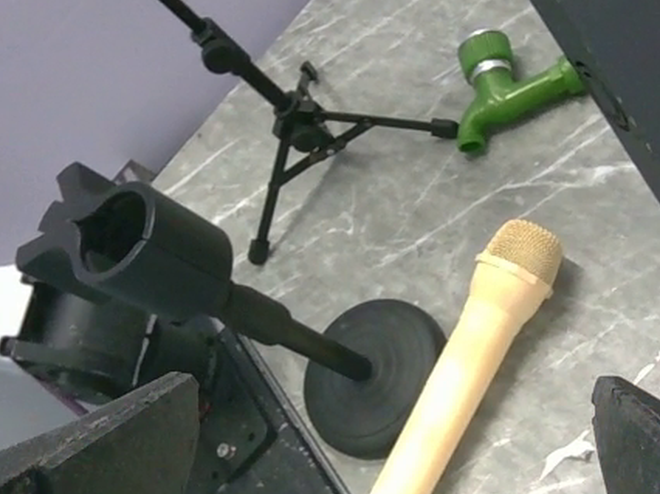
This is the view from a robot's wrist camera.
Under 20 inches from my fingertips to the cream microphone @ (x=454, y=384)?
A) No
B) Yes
B) Yes

